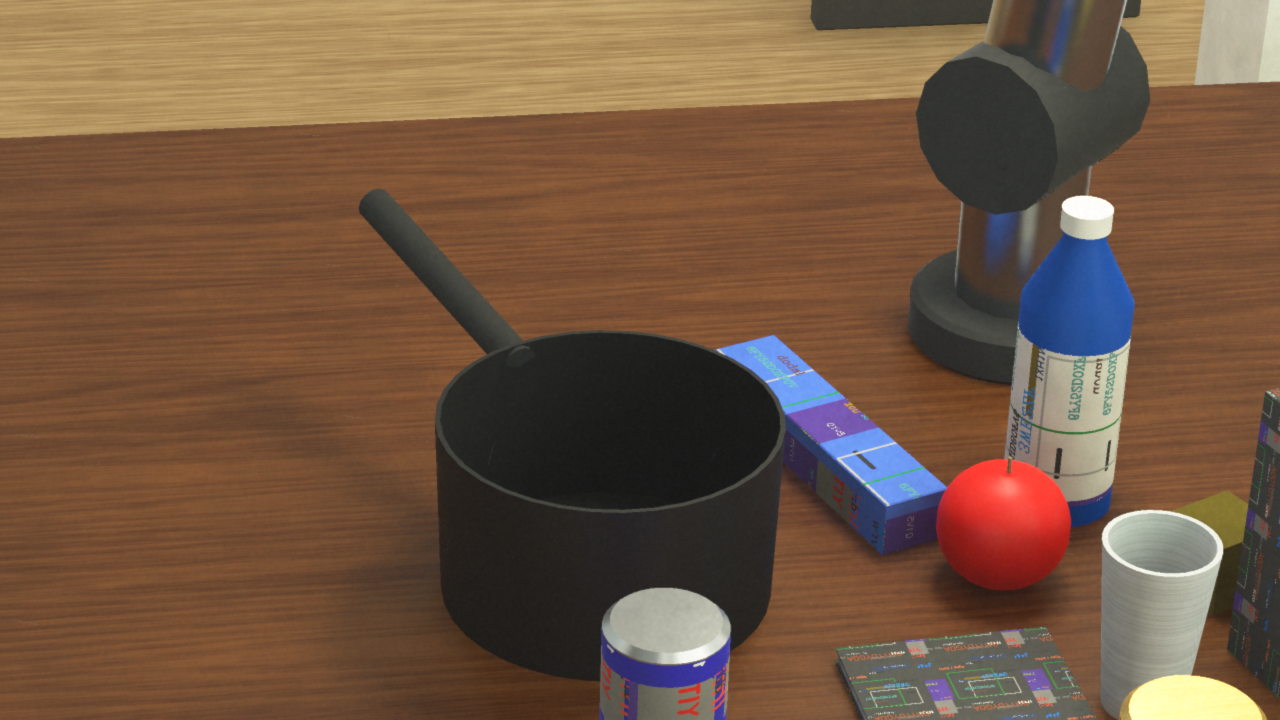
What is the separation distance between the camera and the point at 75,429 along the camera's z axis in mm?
1989

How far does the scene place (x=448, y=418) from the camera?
5.991 feet

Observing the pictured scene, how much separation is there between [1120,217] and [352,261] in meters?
0.555

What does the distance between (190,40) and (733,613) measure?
2377 millimetres

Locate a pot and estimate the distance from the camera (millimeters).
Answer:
[591,454], 1922 millimeters

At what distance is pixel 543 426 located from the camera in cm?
190.3

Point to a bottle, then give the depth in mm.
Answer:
[1073,362], 1865 mm

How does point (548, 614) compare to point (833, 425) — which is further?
point (833, 425)

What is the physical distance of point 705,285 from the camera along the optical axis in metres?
2.175

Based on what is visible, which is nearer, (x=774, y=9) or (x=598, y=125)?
(x=598, y=125)

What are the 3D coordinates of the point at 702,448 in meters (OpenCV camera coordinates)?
(0.038, 0.053, 1.899)

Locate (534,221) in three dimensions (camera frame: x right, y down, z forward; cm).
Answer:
(-7.5, -9.9, 224.9)

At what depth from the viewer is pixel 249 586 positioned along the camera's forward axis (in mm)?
1845

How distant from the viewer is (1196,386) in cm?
207.4

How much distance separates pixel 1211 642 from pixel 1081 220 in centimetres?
25.5

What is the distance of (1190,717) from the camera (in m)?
1.575

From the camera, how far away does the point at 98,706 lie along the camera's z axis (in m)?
1.740

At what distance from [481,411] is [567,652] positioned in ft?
0.573

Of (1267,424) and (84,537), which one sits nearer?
(1267,424)
